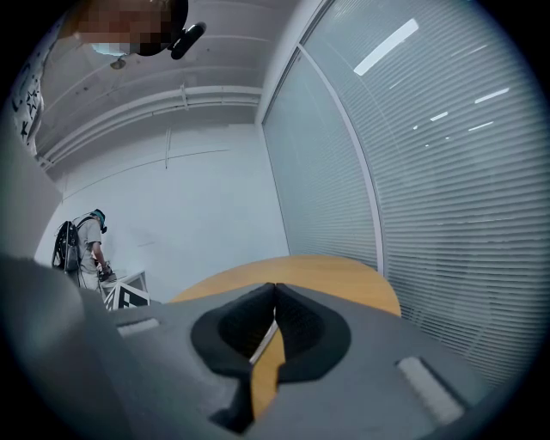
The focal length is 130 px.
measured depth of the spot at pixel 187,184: 1.47 meters.
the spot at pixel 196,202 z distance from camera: 1.48 meters.
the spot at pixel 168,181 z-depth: 1.39 meters.
